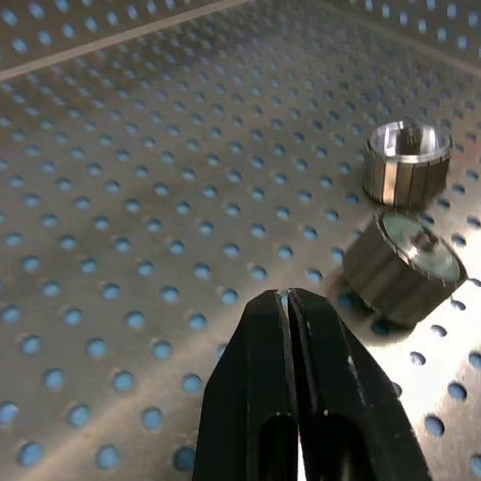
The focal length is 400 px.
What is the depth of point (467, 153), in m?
0.214
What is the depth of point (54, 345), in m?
0.133
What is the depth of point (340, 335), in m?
0.070
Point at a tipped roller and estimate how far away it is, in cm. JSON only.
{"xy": [405, 268], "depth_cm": 13.0}
